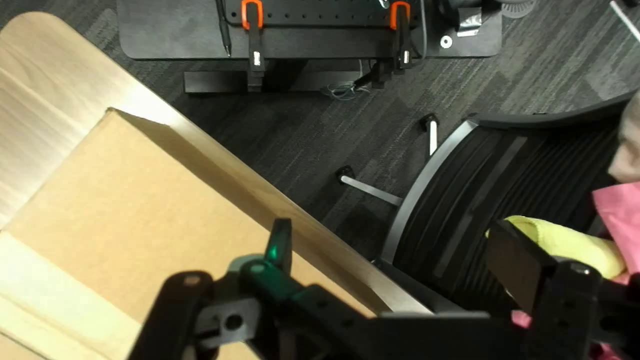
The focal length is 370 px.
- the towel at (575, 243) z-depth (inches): 12.6
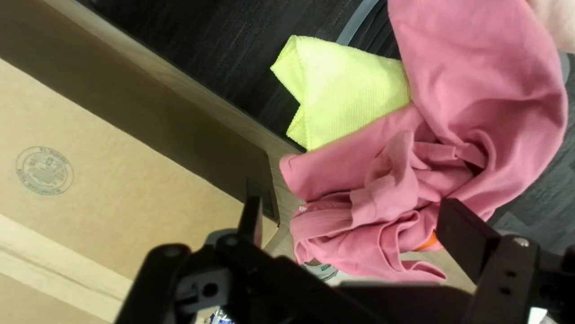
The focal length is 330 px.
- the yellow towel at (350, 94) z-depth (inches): 8.9
